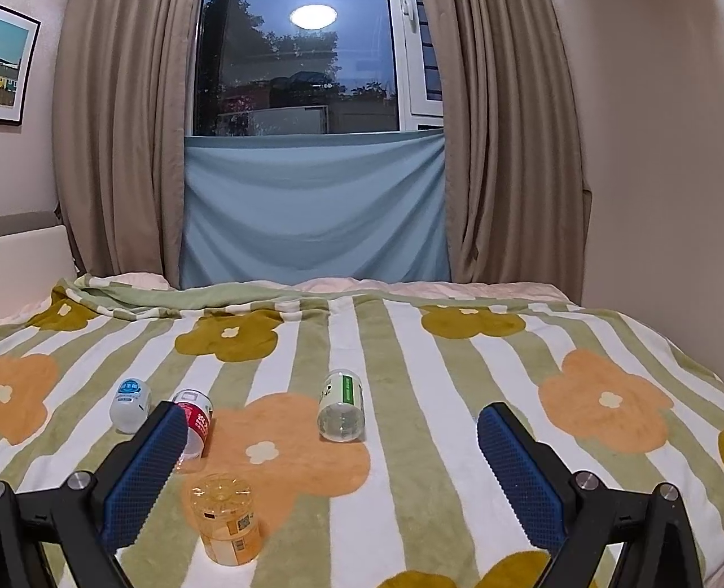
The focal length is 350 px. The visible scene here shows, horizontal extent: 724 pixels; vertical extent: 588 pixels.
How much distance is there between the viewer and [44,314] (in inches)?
26.36

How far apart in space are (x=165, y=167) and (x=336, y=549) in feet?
4.07

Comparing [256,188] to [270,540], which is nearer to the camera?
[270,540]

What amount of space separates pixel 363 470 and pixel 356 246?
104.3 centimetres

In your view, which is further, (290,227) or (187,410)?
(290,227)

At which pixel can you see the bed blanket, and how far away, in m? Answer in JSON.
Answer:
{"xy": [443, 430], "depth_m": 0.444}

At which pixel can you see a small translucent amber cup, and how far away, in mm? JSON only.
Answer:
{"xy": [226, 520], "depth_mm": 229}

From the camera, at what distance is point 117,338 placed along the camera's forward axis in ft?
2.18

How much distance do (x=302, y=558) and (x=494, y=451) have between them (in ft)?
0.87

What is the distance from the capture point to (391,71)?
117.7 cm

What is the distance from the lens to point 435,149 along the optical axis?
1249 mm

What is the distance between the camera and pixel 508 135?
3.438ft

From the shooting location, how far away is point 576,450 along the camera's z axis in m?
0.36

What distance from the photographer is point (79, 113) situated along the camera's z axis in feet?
2.86

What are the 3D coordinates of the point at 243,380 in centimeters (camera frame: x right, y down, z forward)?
(-20.9, 15.3, 57.8)

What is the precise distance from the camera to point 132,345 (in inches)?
25.86

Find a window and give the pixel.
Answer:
(302, 40)

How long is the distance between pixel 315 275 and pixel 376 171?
0.47 m

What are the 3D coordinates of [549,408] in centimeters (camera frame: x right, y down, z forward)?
(28.9, 16.9, 44.9)

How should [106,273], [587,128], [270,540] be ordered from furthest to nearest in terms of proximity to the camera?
1. [106,273]
2. [587,128]
3. [270,540]
